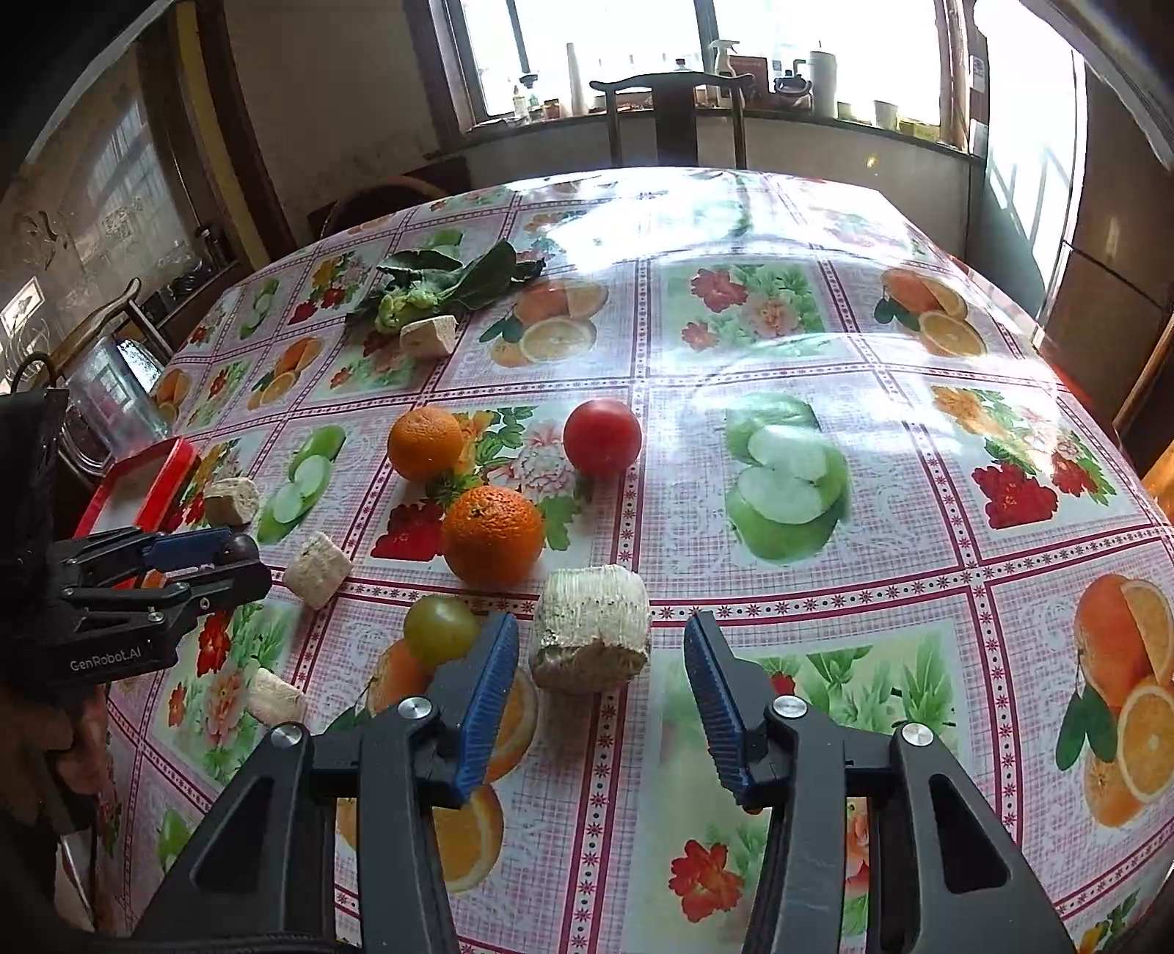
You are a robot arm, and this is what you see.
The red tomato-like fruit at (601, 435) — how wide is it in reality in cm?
Something like 3.1 cm.
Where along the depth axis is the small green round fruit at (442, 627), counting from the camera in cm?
Somewhere near 12.9 cm.
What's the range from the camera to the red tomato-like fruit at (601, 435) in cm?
I'd estimate 17.1 cm.
